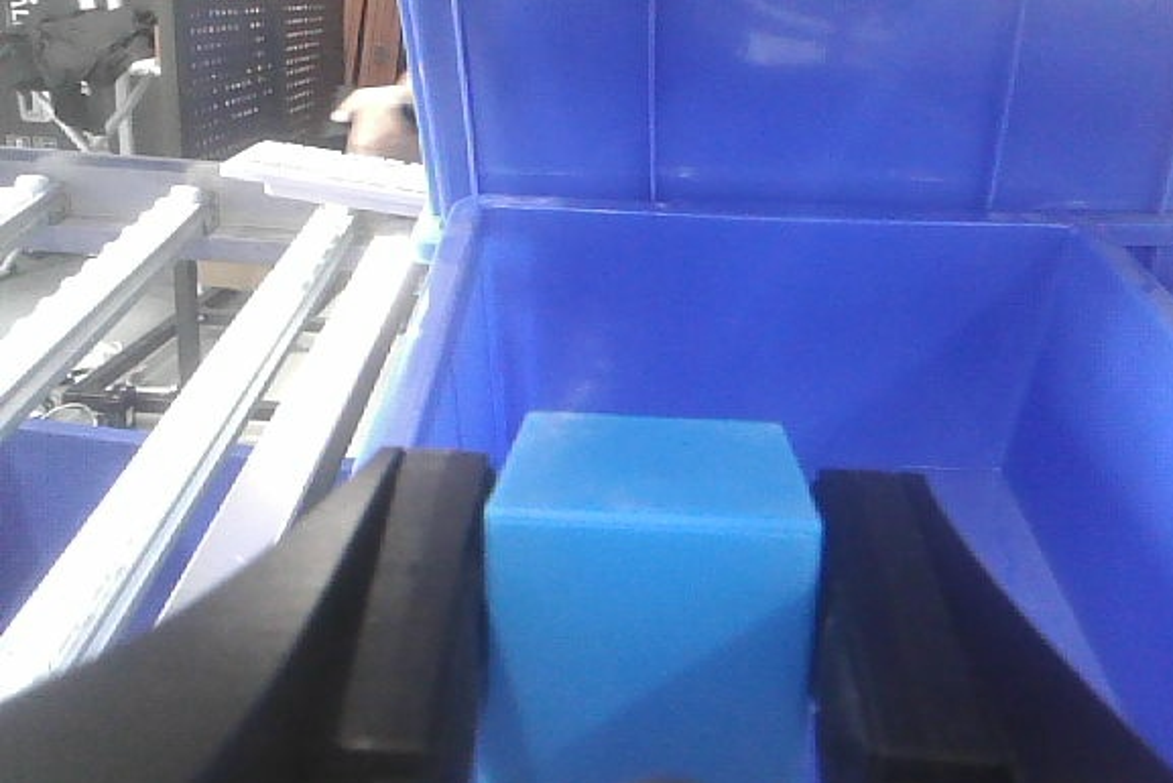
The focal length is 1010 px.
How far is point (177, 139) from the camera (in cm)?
205.4
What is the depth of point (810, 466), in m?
0.608
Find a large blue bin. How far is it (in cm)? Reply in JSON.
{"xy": [1139, 478], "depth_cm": 46.8}
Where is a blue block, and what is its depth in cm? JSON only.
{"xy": [653, 609], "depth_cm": 10.7}
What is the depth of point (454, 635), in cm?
9.1
